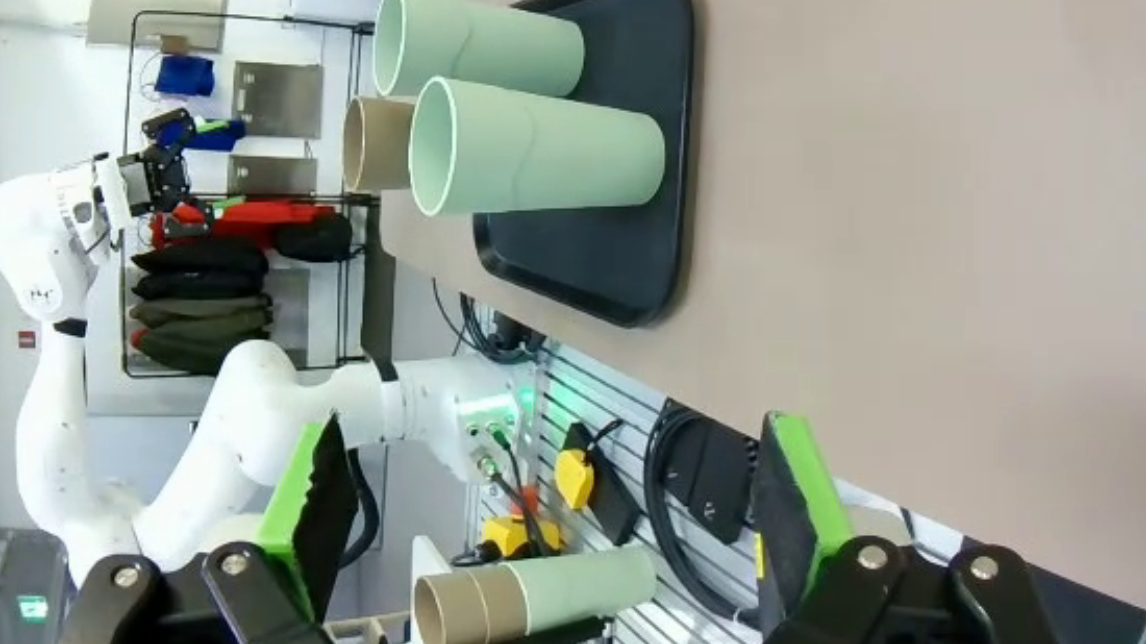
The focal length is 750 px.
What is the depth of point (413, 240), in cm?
100.5
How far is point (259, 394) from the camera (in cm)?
86.0
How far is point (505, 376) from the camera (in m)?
1.010
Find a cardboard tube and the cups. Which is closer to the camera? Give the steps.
Cardboard tube: pixel (469, 609), depth ≈ 65.0 cm
Cups: pixel (542, 155), depth ≈ 46.2 cm
Compare the depths: 46.2 < 65.0
Closer: cups
